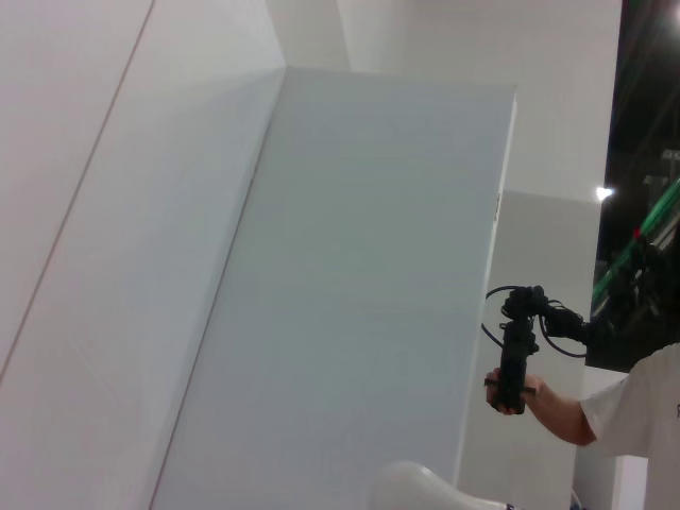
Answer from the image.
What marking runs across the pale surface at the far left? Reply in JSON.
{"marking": "thin dark diagonal line"}
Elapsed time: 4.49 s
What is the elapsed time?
The elapsed time is 4.49 s.
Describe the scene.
Large pale panels fill most of the view, seen at a tilt. On the right, a person in a light short-sleeved top grips a black jointed device with loose cables. Behind them is a dark area with a bright light and a green streak.
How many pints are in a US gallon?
There are 8 pints in a US gallon.
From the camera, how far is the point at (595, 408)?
1.28 meters
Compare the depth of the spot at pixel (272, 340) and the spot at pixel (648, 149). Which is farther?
The spot at pixel (648, 149)
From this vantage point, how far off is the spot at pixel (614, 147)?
4.99 meters
